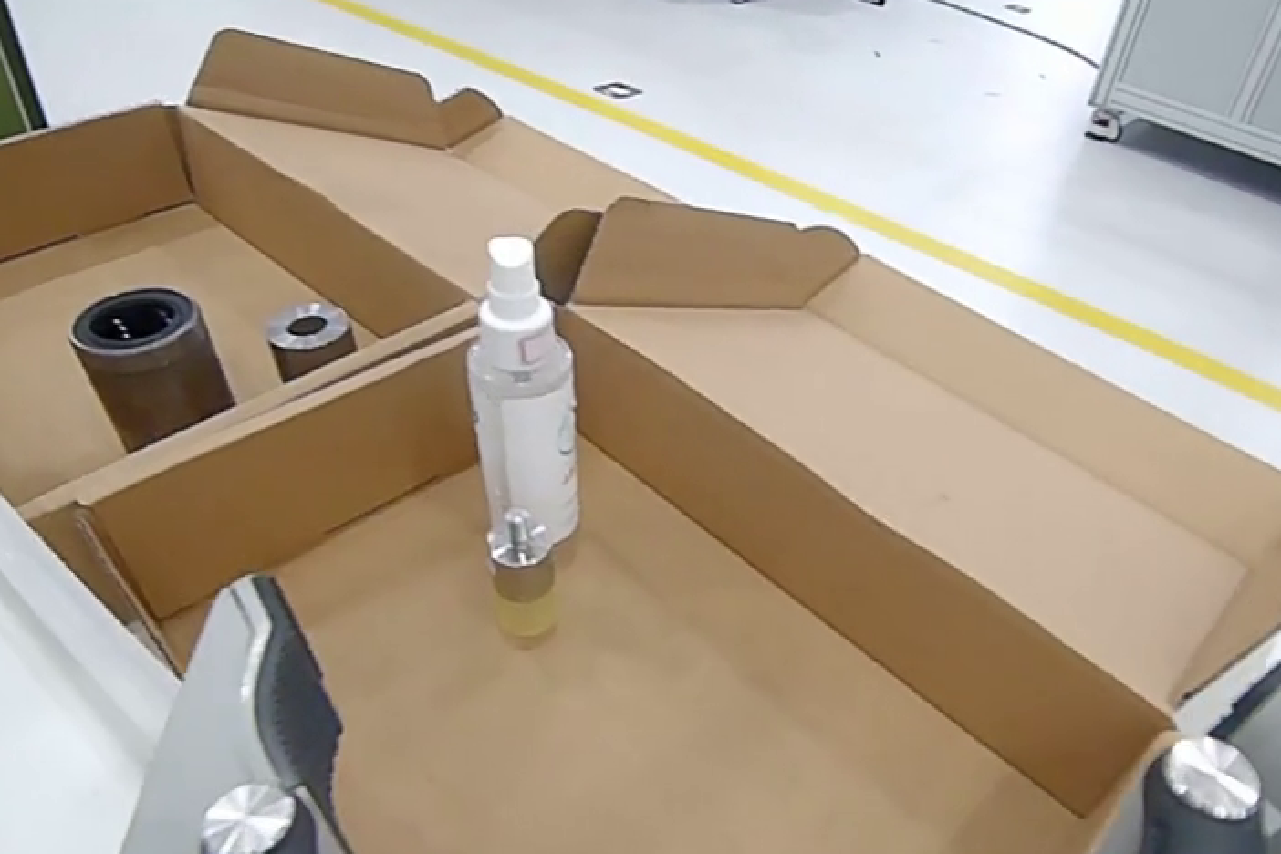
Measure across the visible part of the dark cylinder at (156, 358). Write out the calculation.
True size ~ 5.2 cm
Opposite edges: (91, 388), (209, 334)
Size in pixels = sqrt((209 - 91)**2 + (388 - 334)**2) = 130 px
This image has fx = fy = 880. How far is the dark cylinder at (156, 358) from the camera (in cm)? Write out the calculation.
Depth = focal length * true size / size in pixels = 880 * 5.2 / 130 = 35.2 cm
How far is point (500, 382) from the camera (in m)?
0.330
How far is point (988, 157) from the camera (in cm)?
249.6
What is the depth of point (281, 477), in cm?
35.6
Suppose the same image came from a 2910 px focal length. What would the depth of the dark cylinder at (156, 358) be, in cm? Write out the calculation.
Depth = focal length * true size / size in pixels = 2910 * 5.2 / 130 = 116.4 cm
